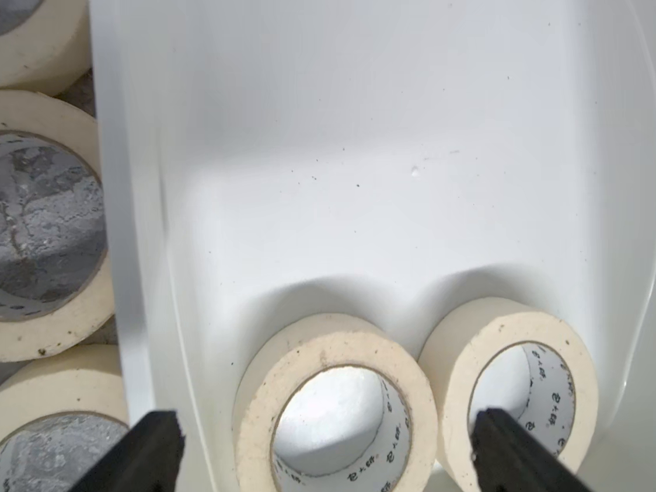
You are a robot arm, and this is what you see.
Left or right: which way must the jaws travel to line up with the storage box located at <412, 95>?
right

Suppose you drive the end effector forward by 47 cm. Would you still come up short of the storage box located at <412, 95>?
No.

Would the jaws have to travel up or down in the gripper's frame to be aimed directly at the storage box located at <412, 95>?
Up.

